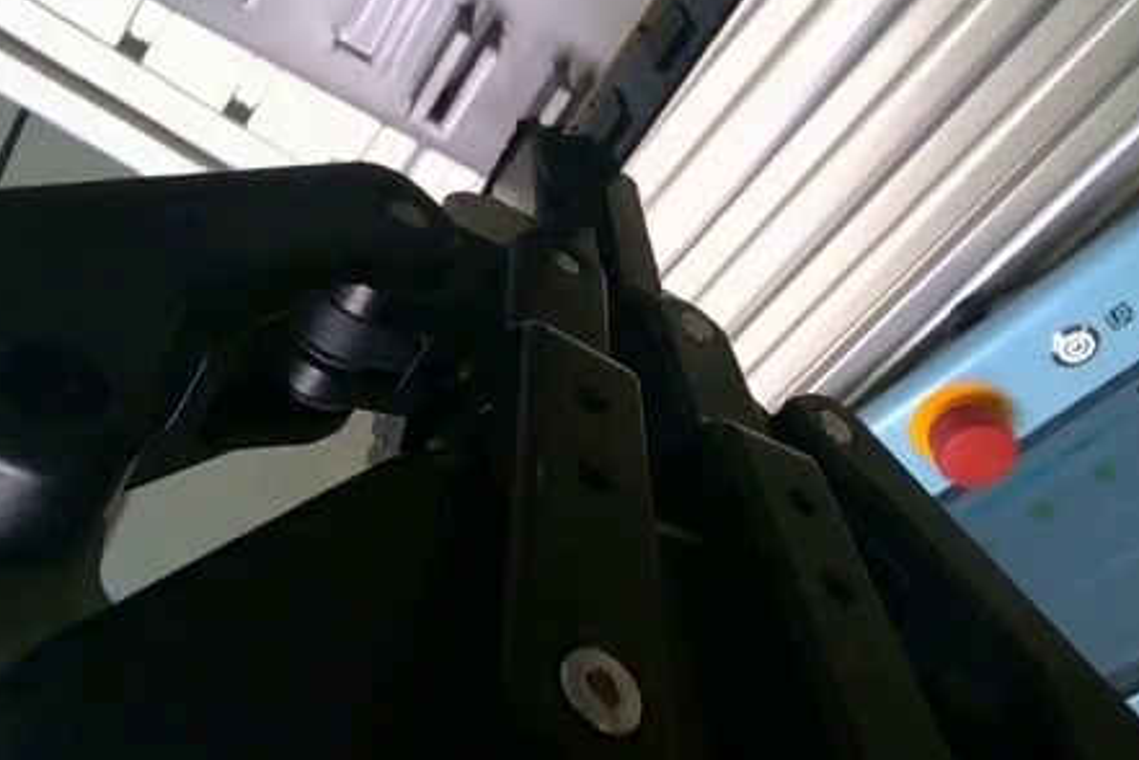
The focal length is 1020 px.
(1) Width of the red button please.
Solution: 2.7 centimetres
(2) Can you tell how far the red button is from the camera?
Solution: 35.6 centimetres
